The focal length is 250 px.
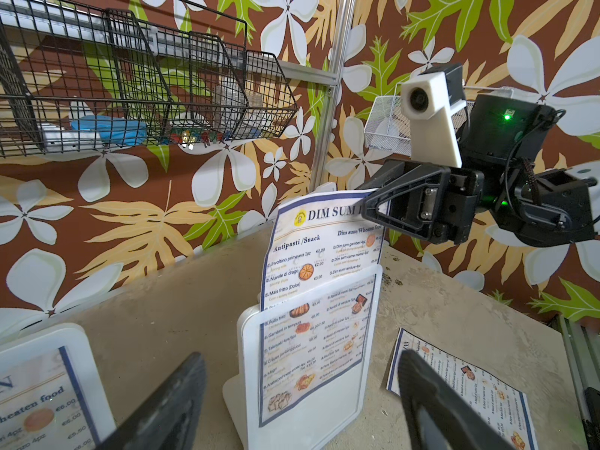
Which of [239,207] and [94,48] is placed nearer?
[94,48]

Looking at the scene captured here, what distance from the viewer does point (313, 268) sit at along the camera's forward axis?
216 mm

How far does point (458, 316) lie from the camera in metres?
0.543

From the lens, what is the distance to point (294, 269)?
0.205 meters

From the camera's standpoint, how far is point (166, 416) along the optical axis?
7.0 cm

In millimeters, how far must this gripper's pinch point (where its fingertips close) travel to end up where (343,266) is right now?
148

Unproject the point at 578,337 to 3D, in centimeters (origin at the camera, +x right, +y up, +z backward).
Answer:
(61.7, -23.3, -54.5)

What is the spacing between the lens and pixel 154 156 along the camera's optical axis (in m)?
0.462

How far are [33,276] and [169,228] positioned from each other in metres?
0.208

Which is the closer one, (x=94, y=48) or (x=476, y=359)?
(x=94, y=48)

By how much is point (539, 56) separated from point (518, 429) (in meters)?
0.630

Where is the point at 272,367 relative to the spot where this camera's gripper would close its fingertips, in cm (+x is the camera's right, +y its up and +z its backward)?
(-2.6, -6.8, -12.8)

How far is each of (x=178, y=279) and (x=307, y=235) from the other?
416 millimetres

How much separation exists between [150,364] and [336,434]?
0.273 m

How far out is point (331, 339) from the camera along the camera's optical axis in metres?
0.265

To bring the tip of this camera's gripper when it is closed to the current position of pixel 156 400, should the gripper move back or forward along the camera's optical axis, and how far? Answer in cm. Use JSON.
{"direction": "back", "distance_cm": 2.6}

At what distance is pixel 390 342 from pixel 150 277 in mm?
482

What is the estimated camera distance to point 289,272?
0.665 ft

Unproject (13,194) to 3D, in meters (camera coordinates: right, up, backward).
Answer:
(-0.382, 0.038, -0.342)

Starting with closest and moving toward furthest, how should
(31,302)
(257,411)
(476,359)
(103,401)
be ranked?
1. (103,401)
2. (257,411)
3. (31,302)
4. (476,359)

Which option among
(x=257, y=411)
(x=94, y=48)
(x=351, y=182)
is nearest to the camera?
(x=257, y=411)

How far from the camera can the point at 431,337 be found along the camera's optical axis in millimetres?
484

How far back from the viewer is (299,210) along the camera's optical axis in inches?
7.36

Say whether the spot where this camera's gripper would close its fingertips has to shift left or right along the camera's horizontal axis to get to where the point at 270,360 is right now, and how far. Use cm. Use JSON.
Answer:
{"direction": "left", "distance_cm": 2.7}

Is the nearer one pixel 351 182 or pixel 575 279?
pixel 575 279

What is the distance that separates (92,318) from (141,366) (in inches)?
5.15

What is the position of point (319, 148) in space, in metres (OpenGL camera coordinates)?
(0.067, 0.244, -0.855)
